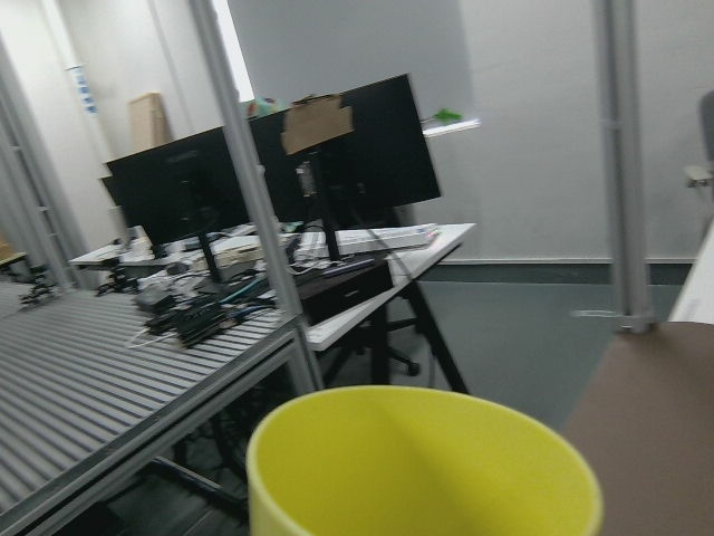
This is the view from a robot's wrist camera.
**Question:** Given pixel x=89, y=295 and pixel x=213, y=337, return the one farther from the camera. Reply in plain English.
**Answer:** Pixel x=89, y=295 is the more distant one.

**Question:** Which is nearest the camera out of pixel x=189, y=313 and pixel x=92, y=413? Reply in plain English.
**Answer:** Pixel x=92, y=413, by the look of it.

**Question:** what is distance of pixel x=509, y=75 to the camera
[centimeters] Roughly is fine. Reply in plain English.
**Answer:** Approximately 256 cm.

